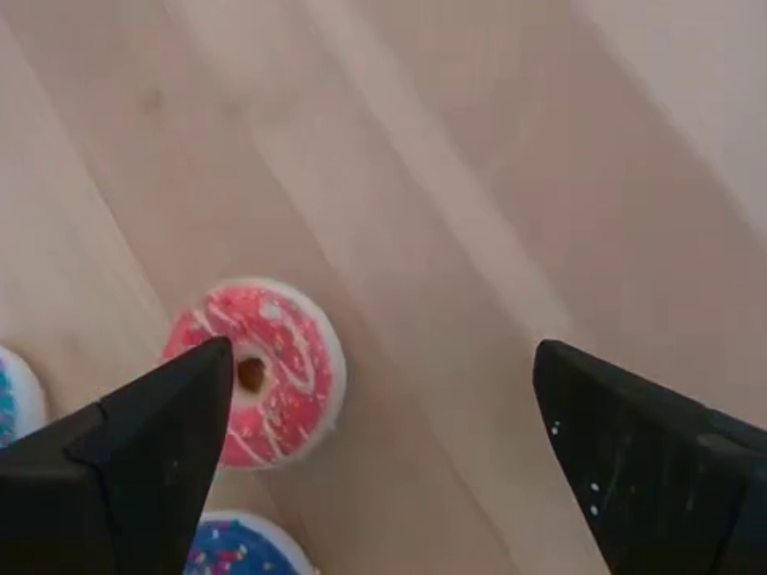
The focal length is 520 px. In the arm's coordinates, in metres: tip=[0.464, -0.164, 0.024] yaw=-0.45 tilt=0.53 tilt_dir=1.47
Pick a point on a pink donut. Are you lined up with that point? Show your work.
Pink donut: pixel (253, 310)
Spot straight below the gripper: (399, 371)
Gap right in the picture: about -0.036 m
Gap up in the picture: about 0.016 m
Picture right, in the arm's axes = (cos(yaw), sin(yaw)) = (cos(-0.45), sin(-0.45)) = (0.900, -0.435)
Picture up, in the arm's axes = (-sin(yaw), cos(yaw)) = (0.435, 0.900)
Move = gap right * picture right + gap up * picture up = -0.036 * (0.900, -0.435) + 0.016 * (0.435, 0.900) = (-0.025, 0.030) m
Target = tip + move = (0.464, -0.164) + (-0.025, 0.030) = (0.439, -0.134) m
Distance to move = sqrt((-0.025)^2 + 0.030^2) = 0.039 m
Lined up (within 0.02 m)? 0.039 >= 0.02, so no
